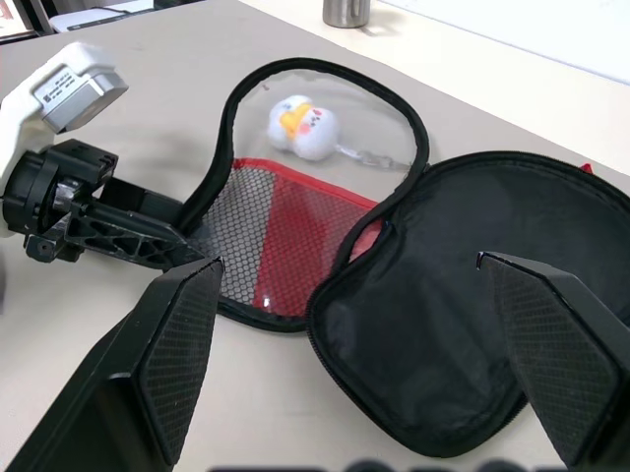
1. Please compare point 16,98 and point 406,274 and say which is nearer to the camera.
point 16,98
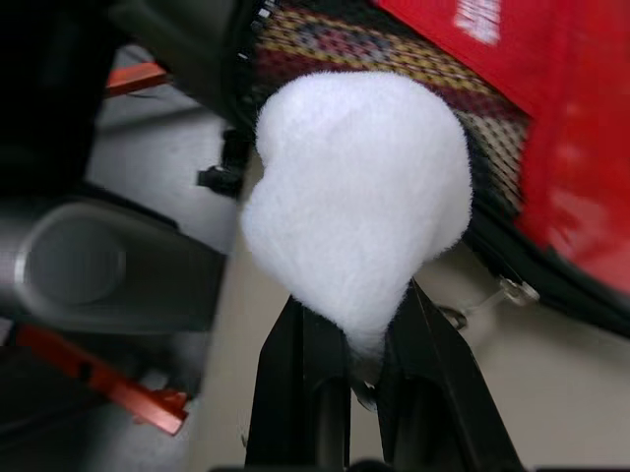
2. Please compare point 225,81 and point 299,188 and say which is nearer to the camera.
point 299,188
